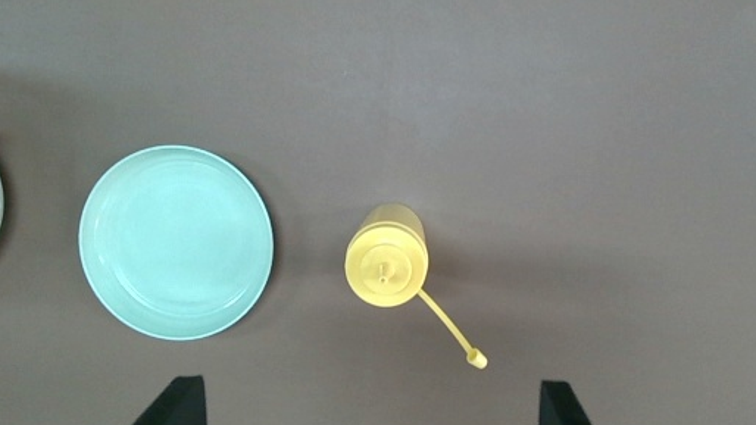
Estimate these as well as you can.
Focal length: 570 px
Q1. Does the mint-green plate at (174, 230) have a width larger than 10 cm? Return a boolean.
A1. true

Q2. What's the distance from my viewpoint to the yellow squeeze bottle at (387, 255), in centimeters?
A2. 42 cm

